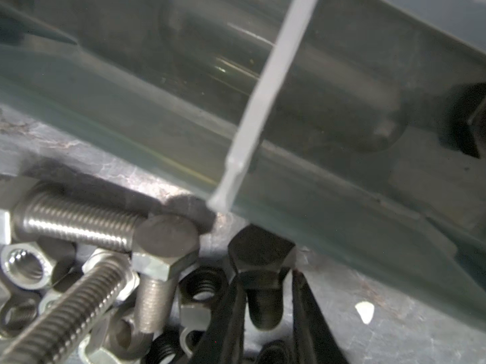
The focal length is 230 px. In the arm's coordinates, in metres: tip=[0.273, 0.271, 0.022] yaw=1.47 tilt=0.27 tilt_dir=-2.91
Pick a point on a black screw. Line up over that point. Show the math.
Black screw: at (262, 257)
Spot straight below the gripper: (265, 288)
Error right in the image ≈ -0.001 m
Error up in the image ≈ 0.016 m
Image right, in the arm's axes = (cos(yaw), sin(yaw)) = (cos(1.47), sin(1.47)) = (0.101, 0.995)
Image up, in the arm's axes = (-sin(yaw), cos(yaw)) = (-0.995, 0.101)
Move = error right × image right + error up × image up = -0.001 × (0.101, 0.995) + 0.016 × (-0.995, 0.101) = (-0.016, 0.001) m
Goal = tip + move = (0.273, 0.271) + (-0.016, 0.001) = (0.257, 0.272) m
Distance to move = √((-0.016)² + 0.001²) = 0.016 m
Lined up to begin with (within 0.02 m)? 0.016 < 0.02, so yes
